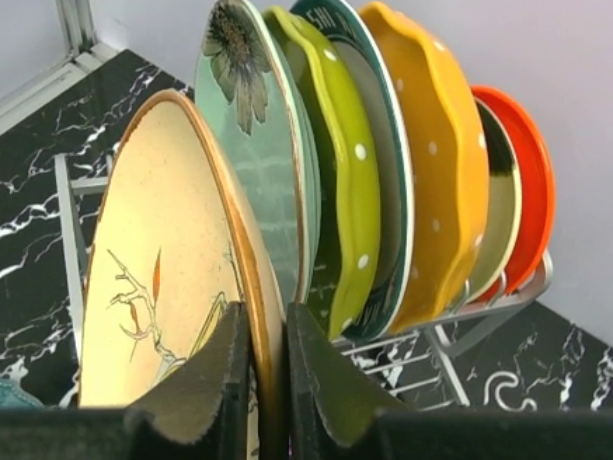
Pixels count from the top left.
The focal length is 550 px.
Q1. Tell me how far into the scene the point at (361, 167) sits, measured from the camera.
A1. Looks like 0.238 meters.

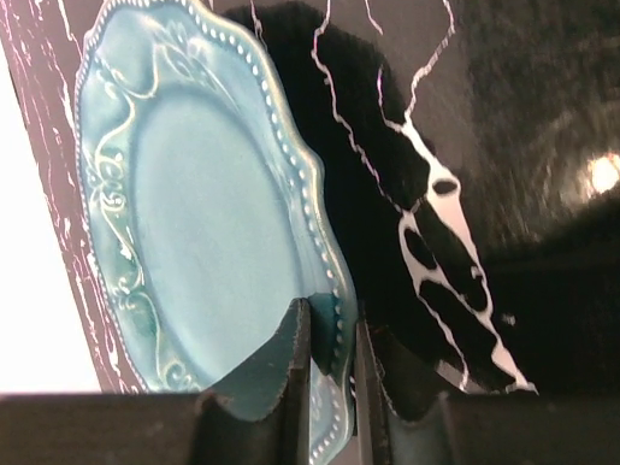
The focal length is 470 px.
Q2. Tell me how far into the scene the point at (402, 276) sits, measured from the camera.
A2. Looks like 0.139 meters.

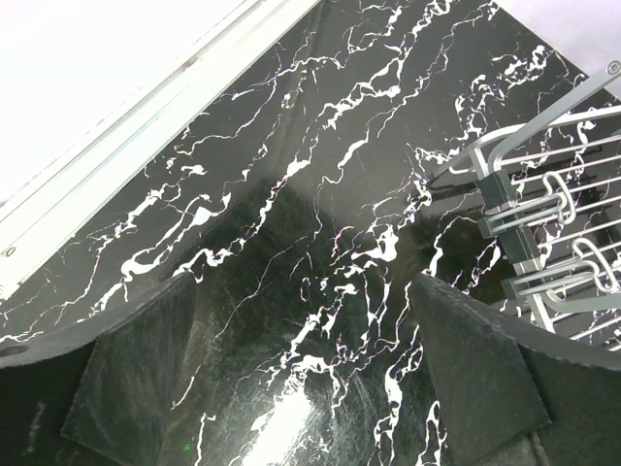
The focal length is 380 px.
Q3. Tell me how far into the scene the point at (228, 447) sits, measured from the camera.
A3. Looks like 0.313 meters.

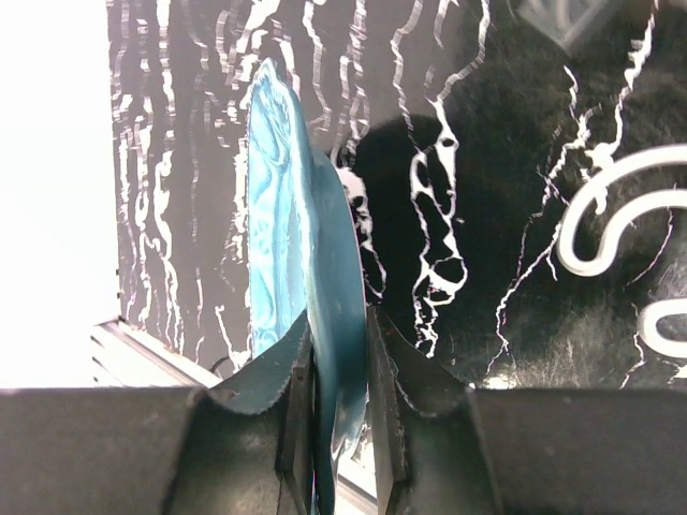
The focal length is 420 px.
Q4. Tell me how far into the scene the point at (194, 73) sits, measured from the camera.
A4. Looks like 0.323 meters.

